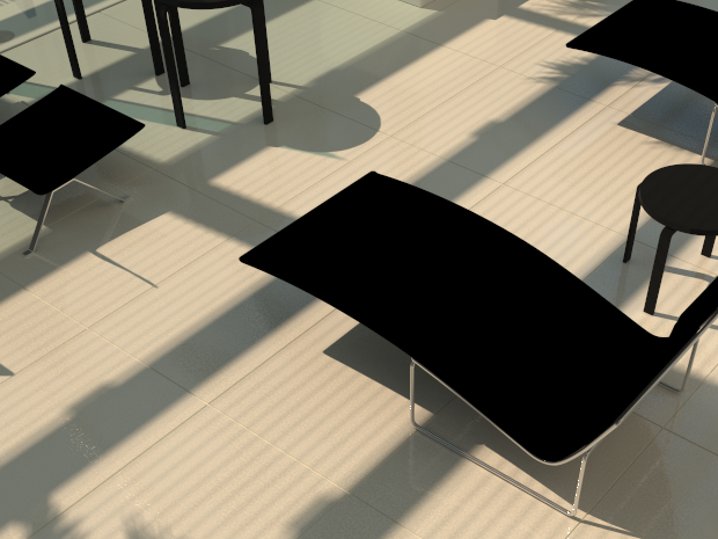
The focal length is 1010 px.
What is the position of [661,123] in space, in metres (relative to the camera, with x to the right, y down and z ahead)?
(1.85, -0.88, 6.31)

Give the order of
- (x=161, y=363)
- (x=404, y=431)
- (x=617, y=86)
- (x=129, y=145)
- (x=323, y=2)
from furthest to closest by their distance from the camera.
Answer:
1. (x=323, y=2)
2. (x=617, y=86)
3. (x=129, y=145)
4. (x=161, y=363)
5. (x=404, y=431)

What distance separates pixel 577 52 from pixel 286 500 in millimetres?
4250

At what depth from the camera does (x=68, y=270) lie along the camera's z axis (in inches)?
208

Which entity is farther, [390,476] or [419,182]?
[419,182]

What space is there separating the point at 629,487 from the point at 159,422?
2023mm

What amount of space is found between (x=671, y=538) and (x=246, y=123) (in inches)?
148

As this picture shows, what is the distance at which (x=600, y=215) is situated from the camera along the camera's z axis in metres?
5.55

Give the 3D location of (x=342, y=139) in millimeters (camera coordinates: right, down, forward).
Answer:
(-93, -751, 6239)

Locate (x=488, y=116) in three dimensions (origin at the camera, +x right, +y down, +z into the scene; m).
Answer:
(0.80, -0.92, 6.42)

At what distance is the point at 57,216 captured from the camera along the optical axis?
5670mm

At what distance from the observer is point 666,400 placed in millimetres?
4398

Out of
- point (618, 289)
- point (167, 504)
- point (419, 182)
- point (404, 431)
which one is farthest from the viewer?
point (419, 182)

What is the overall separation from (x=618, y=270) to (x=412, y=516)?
193cm

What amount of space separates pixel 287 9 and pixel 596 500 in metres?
4.84

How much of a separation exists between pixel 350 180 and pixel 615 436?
2.34 m

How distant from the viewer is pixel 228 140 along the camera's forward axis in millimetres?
6255

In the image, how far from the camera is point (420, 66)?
6952 mm

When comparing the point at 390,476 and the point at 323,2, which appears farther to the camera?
the point at 323,2

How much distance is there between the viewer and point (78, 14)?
7194 millimetres

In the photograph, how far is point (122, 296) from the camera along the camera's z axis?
16.7 ft

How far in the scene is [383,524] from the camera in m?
3.89

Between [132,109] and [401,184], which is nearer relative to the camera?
[401,184]
